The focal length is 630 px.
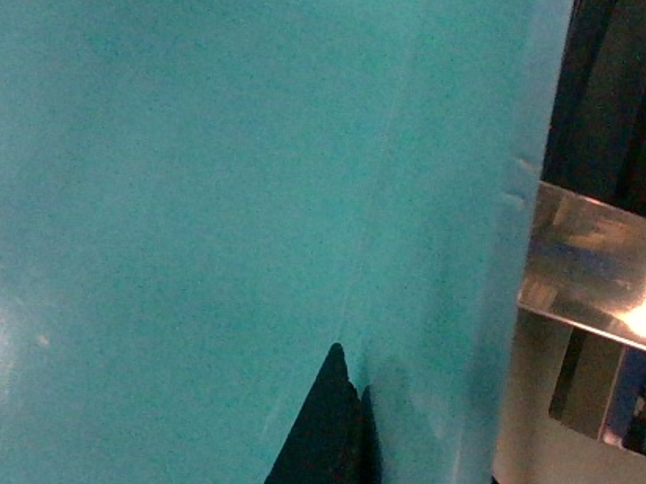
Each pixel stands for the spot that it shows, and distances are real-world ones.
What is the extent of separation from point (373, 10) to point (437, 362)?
11.5 centimetres

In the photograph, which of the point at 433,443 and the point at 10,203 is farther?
the point at 10,203

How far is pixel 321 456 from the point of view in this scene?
0.242ft

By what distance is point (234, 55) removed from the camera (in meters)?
0.16

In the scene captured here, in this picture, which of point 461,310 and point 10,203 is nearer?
point 461,310

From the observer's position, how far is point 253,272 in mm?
156

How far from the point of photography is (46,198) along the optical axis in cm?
16.0

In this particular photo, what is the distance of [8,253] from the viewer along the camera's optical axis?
0.514ft

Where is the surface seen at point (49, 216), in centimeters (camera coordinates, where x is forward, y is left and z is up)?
(15.9, 7.0, 0.7)

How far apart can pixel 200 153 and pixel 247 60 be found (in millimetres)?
27

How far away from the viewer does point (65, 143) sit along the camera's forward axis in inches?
6.35

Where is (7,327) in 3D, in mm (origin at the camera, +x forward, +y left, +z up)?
(152, 77, -21)

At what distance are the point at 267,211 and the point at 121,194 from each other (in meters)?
0.04

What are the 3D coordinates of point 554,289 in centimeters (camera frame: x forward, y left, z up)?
(18.7, -6.7, -1.4)

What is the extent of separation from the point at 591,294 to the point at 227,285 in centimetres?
10.9

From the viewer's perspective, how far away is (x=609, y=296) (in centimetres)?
19.0

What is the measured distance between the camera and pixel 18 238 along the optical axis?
0.16m

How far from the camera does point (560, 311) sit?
0.19 m

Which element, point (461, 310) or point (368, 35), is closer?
point (461, 310)

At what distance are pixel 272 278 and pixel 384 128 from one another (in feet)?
0.15

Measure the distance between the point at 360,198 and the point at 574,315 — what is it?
81mm
